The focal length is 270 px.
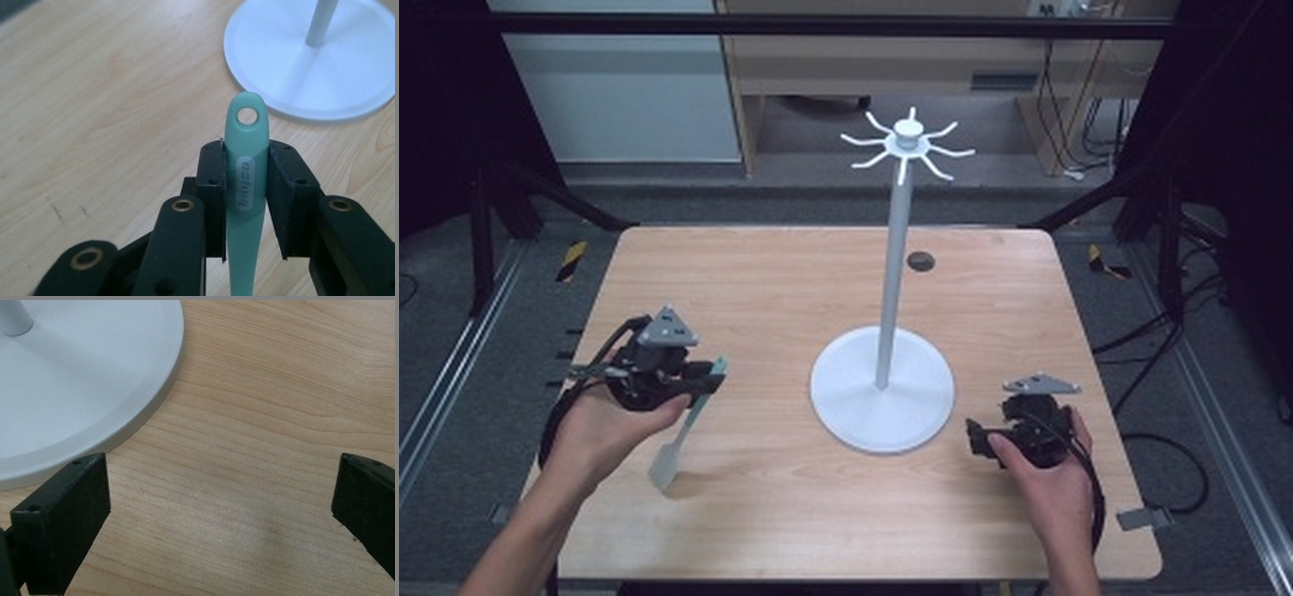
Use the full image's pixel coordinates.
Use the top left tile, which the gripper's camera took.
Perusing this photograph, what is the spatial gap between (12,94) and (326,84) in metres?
0.37

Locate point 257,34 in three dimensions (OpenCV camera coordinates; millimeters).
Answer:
(73, -138, 318)

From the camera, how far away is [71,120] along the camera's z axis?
315mm

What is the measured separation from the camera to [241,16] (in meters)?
0.33

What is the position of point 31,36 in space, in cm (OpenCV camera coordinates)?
(-22.3, -15.1, 37.9)

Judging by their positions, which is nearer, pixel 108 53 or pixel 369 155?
pixel 369 155

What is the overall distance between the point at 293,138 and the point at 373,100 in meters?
0.09

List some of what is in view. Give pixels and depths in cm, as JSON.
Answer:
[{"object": "handle", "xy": [245, 185], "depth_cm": 9.5}]

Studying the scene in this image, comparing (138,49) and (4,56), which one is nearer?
(138,49)

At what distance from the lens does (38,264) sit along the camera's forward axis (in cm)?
25.3

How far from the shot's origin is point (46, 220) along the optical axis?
0.885 ft

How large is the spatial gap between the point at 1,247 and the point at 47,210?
0.162 ft

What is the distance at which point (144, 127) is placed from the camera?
29.7cm

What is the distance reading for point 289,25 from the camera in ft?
1.04

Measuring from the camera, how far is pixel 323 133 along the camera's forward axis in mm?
265

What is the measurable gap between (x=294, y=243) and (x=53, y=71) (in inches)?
14.28

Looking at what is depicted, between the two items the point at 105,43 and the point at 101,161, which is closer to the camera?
the point at 101,161

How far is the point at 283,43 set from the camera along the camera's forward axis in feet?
1.01
